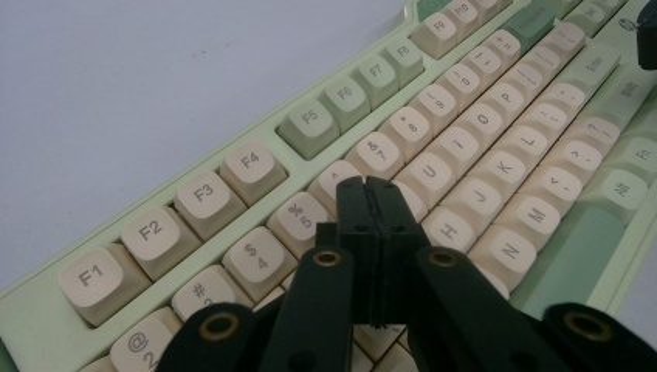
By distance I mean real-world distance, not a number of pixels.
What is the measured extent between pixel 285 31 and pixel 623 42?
0.629 feet

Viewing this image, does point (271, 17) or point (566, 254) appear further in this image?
point (271, 17)

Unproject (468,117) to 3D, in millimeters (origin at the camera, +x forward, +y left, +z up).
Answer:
(140, -59, 29)

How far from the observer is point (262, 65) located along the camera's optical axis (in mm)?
197

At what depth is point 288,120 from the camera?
127mm

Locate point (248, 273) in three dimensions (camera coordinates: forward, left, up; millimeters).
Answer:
(101, 24, -26)

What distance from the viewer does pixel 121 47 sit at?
7.94 inches

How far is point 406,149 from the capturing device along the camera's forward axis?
13.0cm

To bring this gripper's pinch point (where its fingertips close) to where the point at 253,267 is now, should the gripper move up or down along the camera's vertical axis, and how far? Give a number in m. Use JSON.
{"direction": "down", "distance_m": 0.017}

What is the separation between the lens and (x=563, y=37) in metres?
0.170

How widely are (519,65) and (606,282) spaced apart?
0.101 metres

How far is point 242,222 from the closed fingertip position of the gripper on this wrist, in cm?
3.9

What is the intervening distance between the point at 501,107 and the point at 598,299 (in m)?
0.081

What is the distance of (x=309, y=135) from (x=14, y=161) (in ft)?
0.477

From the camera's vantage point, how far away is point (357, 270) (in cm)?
7.6

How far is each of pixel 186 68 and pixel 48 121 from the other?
0.074 m

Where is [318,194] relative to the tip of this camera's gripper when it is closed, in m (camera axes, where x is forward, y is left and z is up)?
(0.002, 0.013, 0.005)

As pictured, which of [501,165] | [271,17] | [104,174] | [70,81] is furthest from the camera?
[271,17]

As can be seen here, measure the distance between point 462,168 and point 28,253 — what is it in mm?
178

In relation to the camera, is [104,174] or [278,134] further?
[104,174]

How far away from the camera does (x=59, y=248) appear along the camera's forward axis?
138 mm

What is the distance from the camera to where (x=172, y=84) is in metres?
0.187

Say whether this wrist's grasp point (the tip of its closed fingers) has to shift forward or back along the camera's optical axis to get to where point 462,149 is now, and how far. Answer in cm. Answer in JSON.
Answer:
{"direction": "forward", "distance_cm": 1.9}

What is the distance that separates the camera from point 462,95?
0.475 ft

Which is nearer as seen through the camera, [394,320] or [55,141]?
[394,320]

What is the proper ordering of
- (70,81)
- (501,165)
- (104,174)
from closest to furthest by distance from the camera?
(501,165), (104,174), (70,81)

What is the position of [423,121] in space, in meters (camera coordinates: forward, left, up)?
(0.135, -0.038, 0.026)
